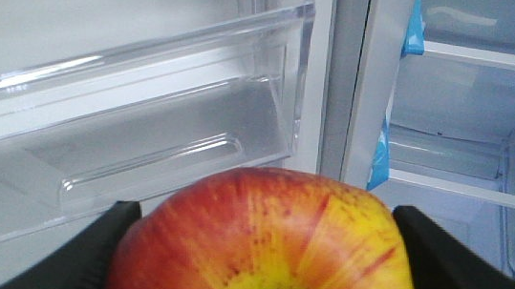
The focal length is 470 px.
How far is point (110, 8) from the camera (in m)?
0.22
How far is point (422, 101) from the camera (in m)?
1.06
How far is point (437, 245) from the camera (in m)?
0.10
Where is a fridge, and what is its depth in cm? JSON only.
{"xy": [156, 50], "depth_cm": 22.6}
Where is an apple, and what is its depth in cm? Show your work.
Location: (264, 264)
Edges: (111, 266), (408, 266)
Size in pixels = 408 - 111 = 297 px
Physical size: about 6.1 cm
Distance from the camera = focal length * physical size / size in pixels = 470 * 6.1 / 297 = 9.7 cm
